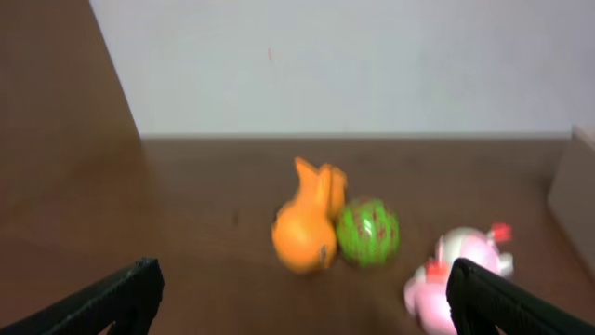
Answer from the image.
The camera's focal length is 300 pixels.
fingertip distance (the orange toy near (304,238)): 8.1 inches
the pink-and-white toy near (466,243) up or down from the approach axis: Down
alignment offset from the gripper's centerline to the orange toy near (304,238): Right 0.2 inches; down 4.8 inches
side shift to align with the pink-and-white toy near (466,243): Right 6.0 inches
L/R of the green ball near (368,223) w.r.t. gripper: Right
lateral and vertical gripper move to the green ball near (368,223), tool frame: Right 2.7 inches; down 4.2 inches
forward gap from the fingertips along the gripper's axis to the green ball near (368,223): 6.7 inches
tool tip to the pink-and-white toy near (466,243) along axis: 5.8 inches
